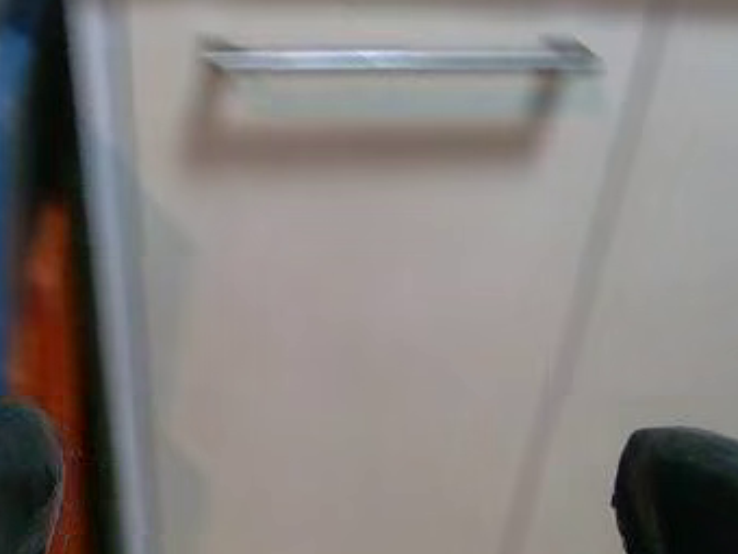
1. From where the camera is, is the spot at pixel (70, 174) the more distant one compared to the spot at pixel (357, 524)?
Nope.
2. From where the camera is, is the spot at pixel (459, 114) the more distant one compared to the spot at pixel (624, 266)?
Nope.
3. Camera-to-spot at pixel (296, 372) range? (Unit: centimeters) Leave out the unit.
57
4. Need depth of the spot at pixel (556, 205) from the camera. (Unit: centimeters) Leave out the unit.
55
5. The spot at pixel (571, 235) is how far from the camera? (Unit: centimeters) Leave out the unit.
56
